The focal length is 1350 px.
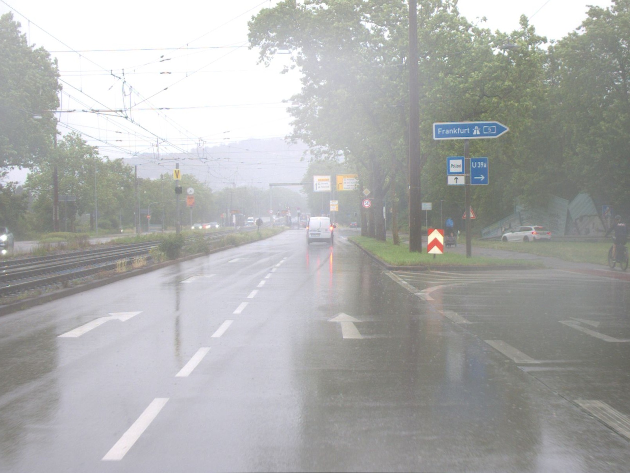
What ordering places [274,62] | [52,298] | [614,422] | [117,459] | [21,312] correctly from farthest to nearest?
[274,62]
[52,298]
[21,312]
[614,422]
[117,459]

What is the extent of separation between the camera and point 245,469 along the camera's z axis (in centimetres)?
813

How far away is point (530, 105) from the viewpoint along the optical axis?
5544 centimetres

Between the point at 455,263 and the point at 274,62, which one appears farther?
the point at 274,62

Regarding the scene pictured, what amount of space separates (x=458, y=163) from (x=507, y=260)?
12.7 ft

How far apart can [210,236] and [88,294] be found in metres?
30.9

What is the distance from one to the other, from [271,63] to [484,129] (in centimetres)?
1989

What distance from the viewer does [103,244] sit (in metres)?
78.4

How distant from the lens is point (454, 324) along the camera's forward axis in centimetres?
4142

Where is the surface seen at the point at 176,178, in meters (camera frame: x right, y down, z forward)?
(-5.26, -2.21, 51.47)

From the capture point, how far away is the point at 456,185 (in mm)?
44401

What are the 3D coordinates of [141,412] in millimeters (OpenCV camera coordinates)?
(-1384, 1389, 10774)

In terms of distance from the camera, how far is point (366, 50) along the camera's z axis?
57.2 meters

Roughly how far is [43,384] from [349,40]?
4664cm

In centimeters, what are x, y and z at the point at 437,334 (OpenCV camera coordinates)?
(376, 296, 4130)

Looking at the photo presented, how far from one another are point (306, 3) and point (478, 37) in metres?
8.07

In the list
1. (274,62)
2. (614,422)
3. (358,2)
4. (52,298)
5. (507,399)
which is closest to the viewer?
(614,422)

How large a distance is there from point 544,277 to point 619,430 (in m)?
28.4

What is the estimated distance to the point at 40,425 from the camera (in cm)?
996

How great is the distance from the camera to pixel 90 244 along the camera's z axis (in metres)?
73.6

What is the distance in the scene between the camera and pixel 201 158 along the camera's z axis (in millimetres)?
51410

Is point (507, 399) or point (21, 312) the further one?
point (507, 399)

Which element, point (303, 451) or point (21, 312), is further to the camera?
point (21, 312)
